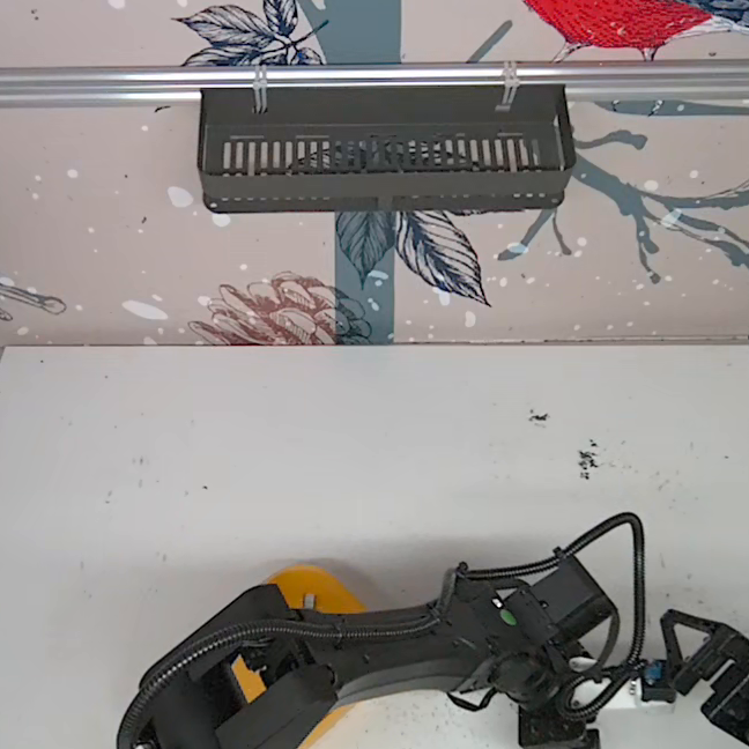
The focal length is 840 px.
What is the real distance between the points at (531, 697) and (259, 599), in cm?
33.1
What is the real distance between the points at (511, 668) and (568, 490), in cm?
45.9
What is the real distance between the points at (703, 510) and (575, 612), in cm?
44.0
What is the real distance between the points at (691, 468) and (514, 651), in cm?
56.6
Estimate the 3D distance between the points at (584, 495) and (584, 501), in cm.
0.7
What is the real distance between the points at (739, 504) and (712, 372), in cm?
23.0
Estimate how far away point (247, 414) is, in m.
1.159
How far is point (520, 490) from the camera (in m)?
1.088
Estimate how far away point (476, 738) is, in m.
0.873
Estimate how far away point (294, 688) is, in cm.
50.9
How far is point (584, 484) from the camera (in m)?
1.083
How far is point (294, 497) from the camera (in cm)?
108.4
